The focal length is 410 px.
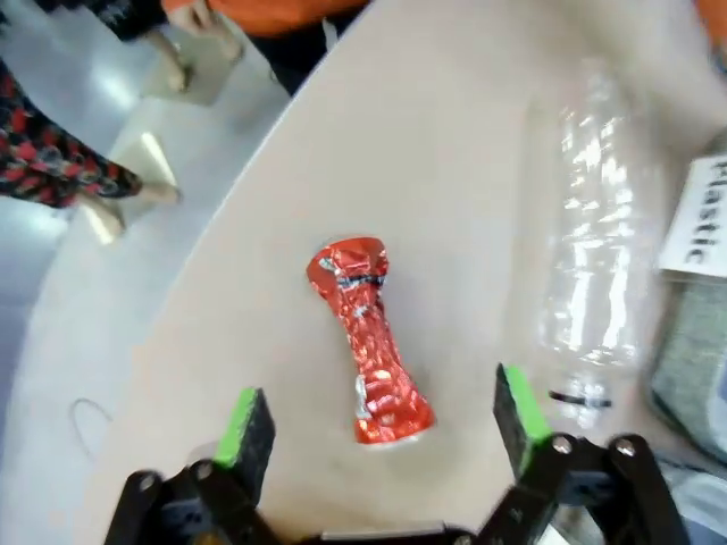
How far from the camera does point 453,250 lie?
0.278 metres

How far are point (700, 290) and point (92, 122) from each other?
1.790 meters

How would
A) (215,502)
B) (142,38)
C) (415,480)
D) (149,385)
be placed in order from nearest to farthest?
(215,502), (415,480), (149,385), (142,38)

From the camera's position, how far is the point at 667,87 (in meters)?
0.281

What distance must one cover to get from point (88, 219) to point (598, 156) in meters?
1.598

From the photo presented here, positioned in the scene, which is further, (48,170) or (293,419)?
(48,170)

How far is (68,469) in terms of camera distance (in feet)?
4.052

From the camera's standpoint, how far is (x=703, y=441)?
6.91 inches

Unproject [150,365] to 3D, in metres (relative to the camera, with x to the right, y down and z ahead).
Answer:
(-0.167, 0.067, 0.287)

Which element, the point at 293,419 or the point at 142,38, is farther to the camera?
the point at 142,38

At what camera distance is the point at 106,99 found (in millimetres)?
1283

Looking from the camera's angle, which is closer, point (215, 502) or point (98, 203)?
point (215, 502)

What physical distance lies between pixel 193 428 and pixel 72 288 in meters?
1.406

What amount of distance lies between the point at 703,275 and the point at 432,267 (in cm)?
19.6

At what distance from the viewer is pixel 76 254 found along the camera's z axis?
129.2 centimetres

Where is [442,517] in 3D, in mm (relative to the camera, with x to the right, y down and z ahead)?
(55, 169, 254)

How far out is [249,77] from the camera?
1283 mm

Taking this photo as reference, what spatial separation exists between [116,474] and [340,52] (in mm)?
405

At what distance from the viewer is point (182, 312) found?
290 millimetres

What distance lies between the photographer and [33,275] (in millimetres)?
1311

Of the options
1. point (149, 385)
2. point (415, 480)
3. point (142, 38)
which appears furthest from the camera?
point (142, 38)

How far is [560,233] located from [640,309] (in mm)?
87

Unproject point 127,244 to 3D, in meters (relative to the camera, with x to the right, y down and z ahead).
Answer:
(-0.822, -0.118, 1.265)
